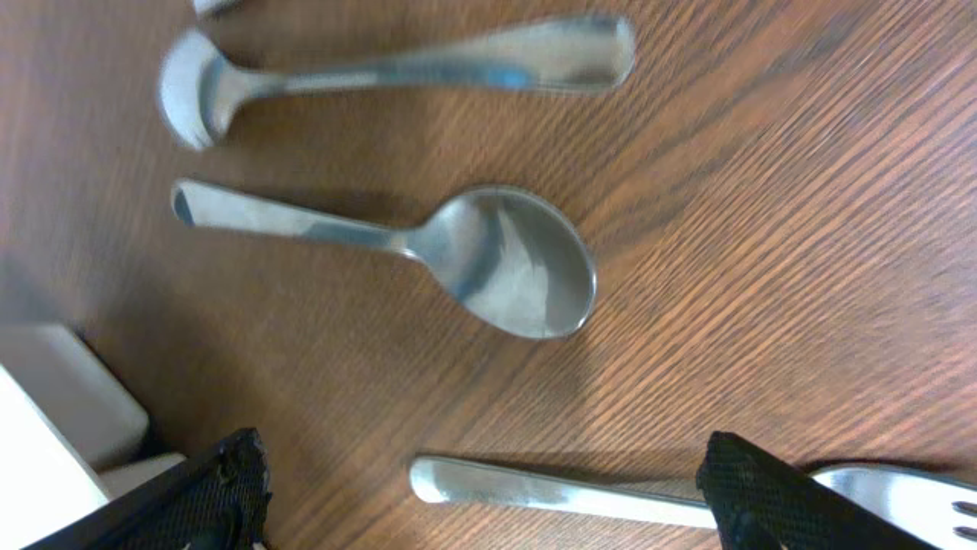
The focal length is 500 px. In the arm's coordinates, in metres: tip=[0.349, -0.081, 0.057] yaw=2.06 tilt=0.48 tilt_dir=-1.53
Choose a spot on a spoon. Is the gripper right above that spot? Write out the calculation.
Spoon: pixel (568, 55)
Going straight down, the gripper lands at: (575, 341)
Error right in the picture ~ -0.005 m
Error up in the picture ~ 0.083 m
Picture right, in the arm's axes = (cos(yaw), sin(yaw)) = (cos(2.06), sin(2.06)) = (-0.470, 0.883)
Picture up, in the arm's axes = (-sin(yaw), cos(yaw)) = (-0.883, -0.470)
Move = error right * picture right + error up * picture up = -0.005 * (-0.470, 0.883) + 0.083 * (-0.883, -0.470) = (-0.071, -0.043) m
Target = tip + move = (0.349, -0.081) + (-0.071, -0.043) = (0.278, -0.124) m
Distance to move = sqrt((-0.071)**2 + (-0.043)**2) = 0.083 m
Lined up (within 0.02 m)? 0.083 >= 0.02, so no
